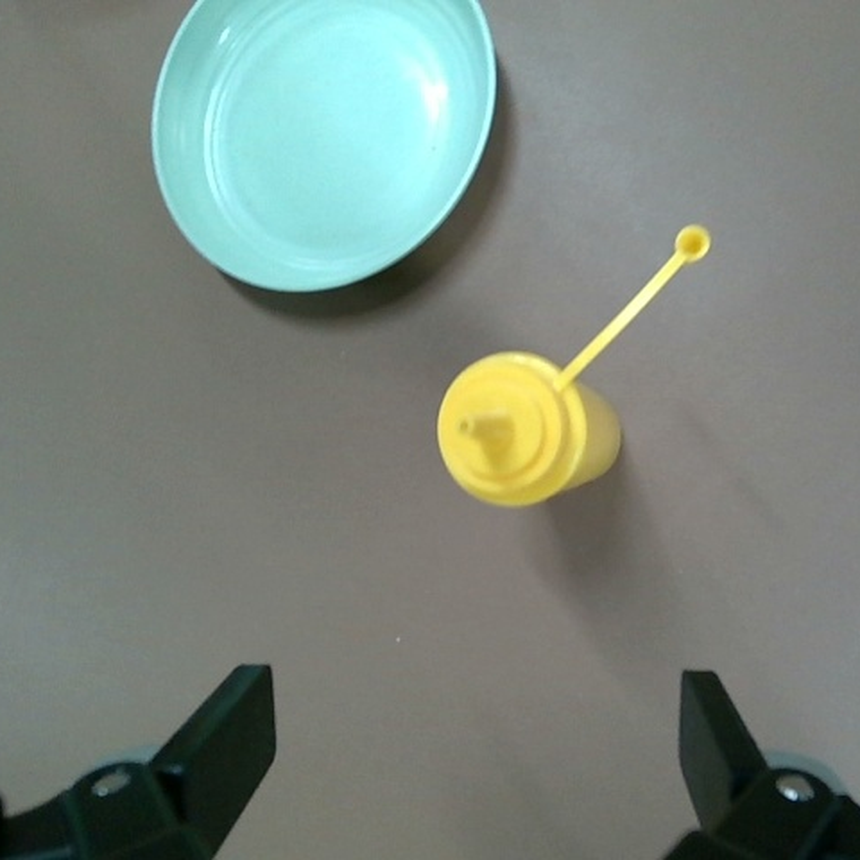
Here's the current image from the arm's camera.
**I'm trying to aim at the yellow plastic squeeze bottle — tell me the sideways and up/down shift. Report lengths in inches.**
right: 0.4 inches, up: 2.2 inches

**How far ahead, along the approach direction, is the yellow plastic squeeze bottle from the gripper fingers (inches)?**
about 1.6 inches

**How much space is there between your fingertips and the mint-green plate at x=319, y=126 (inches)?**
about 13.3 inches

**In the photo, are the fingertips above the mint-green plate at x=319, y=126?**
no

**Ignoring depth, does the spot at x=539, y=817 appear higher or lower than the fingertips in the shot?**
lower

